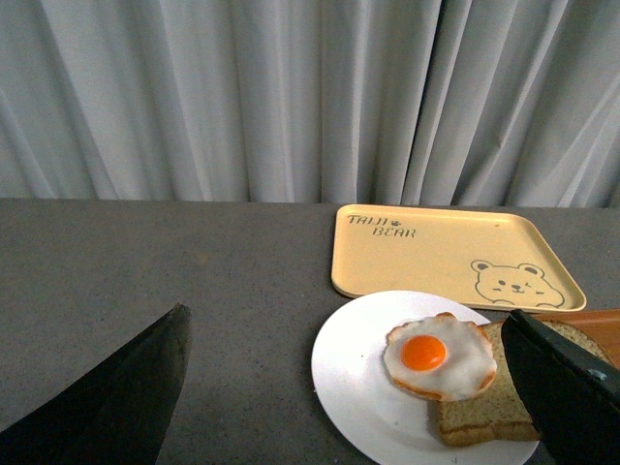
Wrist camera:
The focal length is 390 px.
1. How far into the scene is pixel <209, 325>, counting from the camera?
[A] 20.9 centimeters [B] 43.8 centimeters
B
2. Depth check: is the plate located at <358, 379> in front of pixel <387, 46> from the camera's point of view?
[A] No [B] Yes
B
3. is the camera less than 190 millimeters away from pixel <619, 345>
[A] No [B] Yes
A
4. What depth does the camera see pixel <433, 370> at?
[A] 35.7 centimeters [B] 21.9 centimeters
A
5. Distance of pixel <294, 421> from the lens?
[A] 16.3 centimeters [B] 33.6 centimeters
B
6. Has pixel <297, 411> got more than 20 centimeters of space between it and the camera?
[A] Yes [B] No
A
